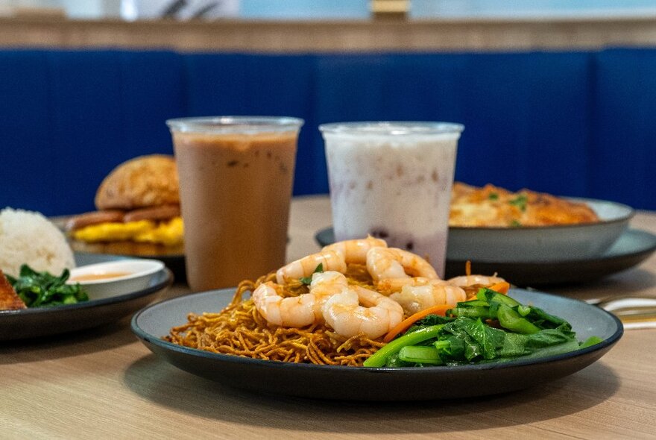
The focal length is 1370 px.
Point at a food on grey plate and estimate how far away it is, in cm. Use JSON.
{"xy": [373, 315], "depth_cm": 76.7}
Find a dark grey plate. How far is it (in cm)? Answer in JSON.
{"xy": [374, 379], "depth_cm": 71.3}
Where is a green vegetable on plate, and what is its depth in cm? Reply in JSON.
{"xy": [480, 335], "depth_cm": 75.0}
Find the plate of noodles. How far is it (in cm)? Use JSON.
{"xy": [344, 353], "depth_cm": 76.7}
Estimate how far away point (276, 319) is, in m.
0.782
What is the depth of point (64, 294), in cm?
94.0
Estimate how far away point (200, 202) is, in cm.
102.3
